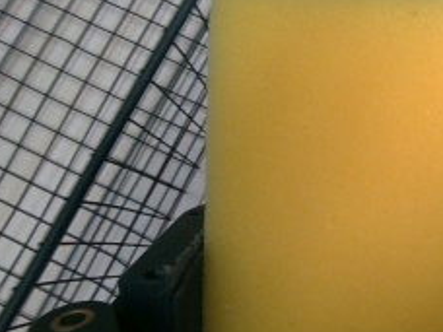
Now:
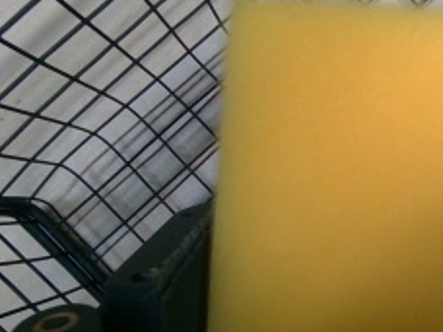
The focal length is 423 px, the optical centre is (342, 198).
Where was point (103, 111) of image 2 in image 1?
out of view
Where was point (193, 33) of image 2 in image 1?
out of view
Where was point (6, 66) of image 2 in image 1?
out of view
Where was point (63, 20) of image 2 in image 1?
out of view
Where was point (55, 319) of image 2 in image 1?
on the gripper
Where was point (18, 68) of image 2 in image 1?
out of view
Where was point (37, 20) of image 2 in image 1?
out of view
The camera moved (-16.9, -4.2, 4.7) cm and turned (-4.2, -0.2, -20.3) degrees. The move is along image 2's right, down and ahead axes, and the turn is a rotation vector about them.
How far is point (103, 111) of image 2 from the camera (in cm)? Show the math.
Same point in image 1: out of view, so can't triangulate
Depth ~ 13.5 cm
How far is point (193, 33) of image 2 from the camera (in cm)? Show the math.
Same point in image 1: out of view, so can't triangulate
Depth ~ 13.7 cm
